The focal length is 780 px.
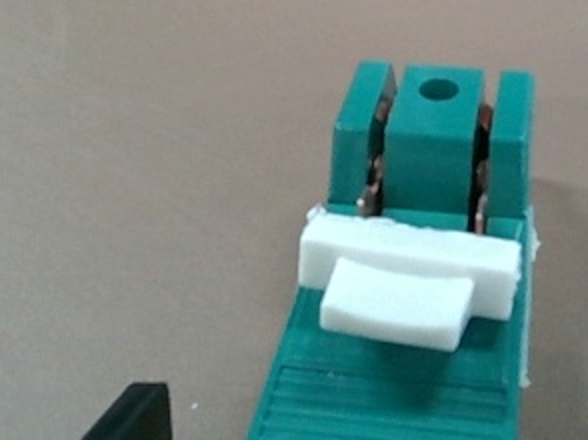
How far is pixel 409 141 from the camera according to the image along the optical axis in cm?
15.7

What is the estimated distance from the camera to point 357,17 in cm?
29.6

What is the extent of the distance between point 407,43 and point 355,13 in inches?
1.26

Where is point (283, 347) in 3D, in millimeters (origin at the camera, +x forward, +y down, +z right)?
(142, 22, -1)

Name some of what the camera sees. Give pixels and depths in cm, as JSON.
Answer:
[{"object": "load switch", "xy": [389, 437], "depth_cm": 12.6}, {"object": "white toggle", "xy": [397, 287], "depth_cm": 12.9}]

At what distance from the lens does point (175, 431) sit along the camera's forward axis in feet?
0.562

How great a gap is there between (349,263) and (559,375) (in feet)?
0.208

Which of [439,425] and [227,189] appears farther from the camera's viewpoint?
[227,189]

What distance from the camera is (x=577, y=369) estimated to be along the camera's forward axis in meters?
0.166

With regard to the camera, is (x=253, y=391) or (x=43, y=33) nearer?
(x=253, y=391)

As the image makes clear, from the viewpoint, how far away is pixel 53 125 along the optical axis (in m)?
0.262

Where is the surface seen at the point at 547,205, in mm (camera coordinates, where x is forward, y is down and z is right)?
(206, -4, 69)

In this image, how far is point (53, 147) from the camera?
0.253m

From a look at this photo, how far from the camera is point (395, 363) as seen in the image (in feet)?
0.448

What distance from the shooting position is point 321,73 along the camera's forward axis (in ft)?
0.881

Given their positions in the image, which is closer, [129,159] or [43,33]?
[129,159]

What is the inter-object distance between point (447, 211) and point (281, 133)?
0.312 feet

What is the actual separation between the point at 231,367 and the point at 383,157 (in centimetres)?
5.9
